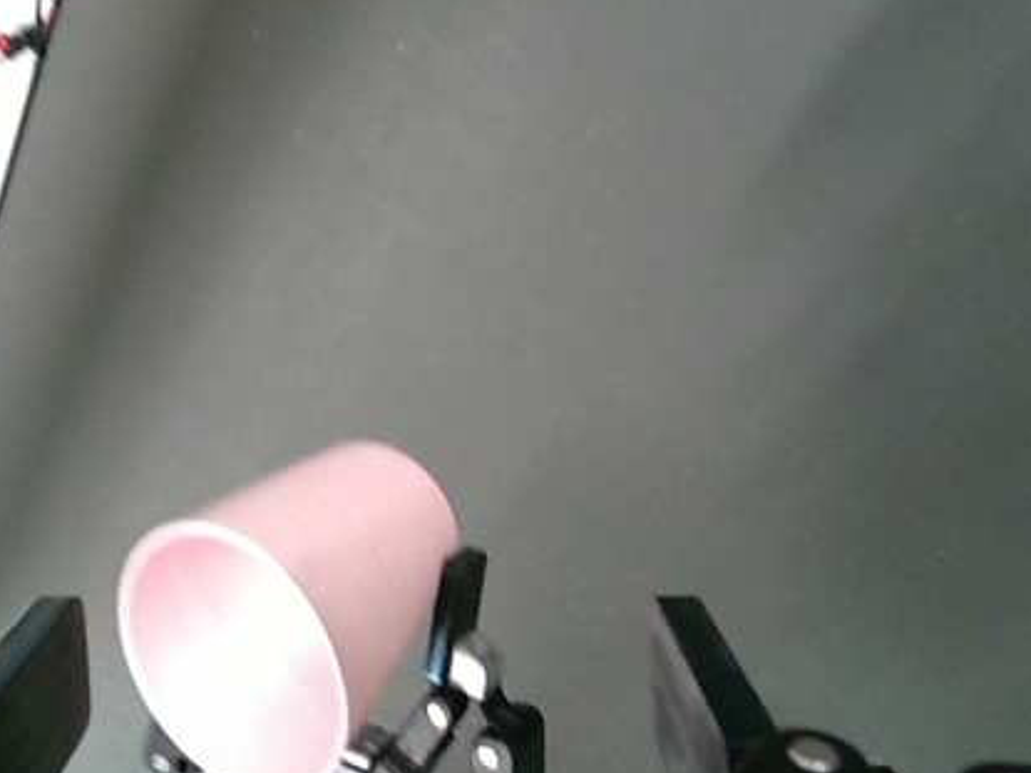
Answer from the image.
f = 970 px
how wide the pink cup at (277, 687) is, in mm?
Approximately 72 mm.
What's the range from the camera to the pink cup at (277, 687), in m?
Approximately 0.278 m.
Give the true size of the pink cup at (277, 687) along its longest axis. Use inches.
Approximately 4.0 in.
